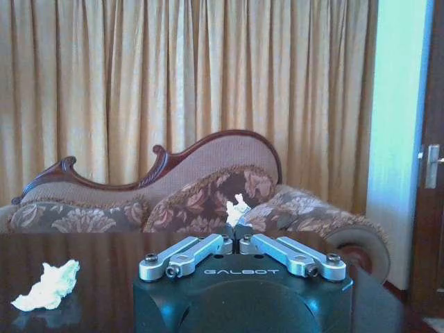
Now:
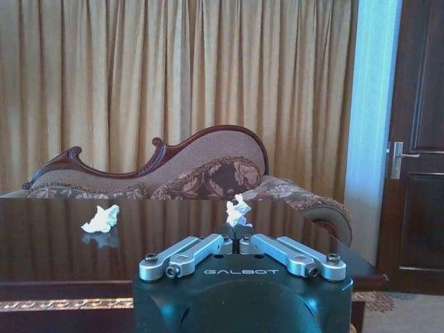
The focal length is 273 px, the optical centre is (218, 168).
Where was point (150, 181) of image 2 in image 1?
[150, 193]
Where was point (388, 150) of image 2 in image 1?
[420, 155]
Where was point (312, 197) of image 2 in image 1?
[340, 215]
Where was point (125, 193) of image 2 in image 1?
[123, 208]
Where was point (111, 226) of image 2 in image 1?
[65, 294]
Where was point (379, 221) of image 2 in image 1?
[411, 236]
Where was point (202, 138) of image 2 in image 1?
[208, 144]
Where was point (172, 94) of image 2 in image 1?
[175, 97]
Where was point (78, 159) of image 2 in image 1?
[72, 170]
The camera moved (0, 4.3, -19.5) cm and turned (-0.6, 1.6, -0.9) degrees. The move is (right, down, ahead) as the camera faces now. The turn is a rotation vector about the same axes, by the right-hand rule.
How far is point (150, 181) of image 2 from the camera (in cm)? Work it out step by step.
Match in image 1: (150, 193)
Lens distortion: small
Without the rotation = (150, 193) rotated by (0.6, -1.6, 0.9) degrees = (142, 189)
Disparity in x = 142 - 150 = -8 px, too small to triangulate
Depth by eye ≈ 188.7 cm
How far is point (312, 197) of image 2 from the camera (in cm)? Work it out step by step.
Match in image 1: (340, 215)
Lens distortion: small
Without the rotation = (340, 215) rotated by (0.6, -1.6, 0.9) degrees = (330, 213)
Disparity in x = 330 - 312 = 18 px
Pixels from centre = 330 - 218 = 112 px
Depth = (focal length * move right - pixels from centre * move ahead) / disparity = (273 * 0 - 112 * (-19.5)) / 18 = (0 - (-2184)) / 18 = 2184 / 18 = 121.3 cm
